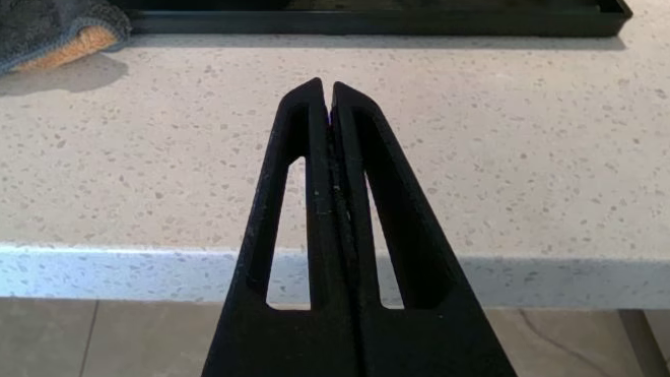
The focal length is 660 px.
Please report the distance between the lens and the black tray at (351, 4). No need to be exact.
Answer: about 41 centimetres
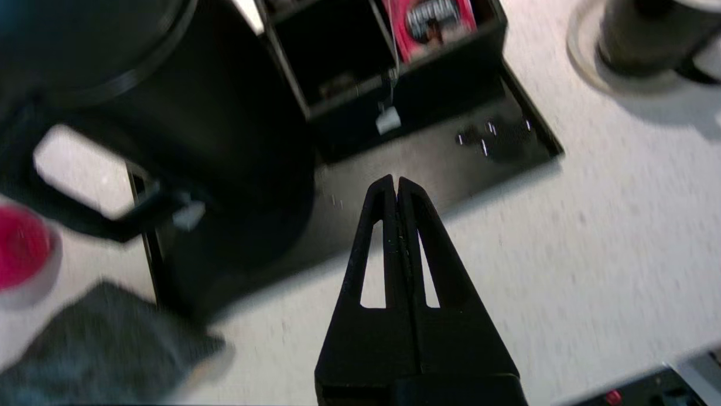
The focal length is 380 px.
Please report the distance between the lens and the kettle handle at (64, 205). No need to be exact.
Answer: about 21 centimetres
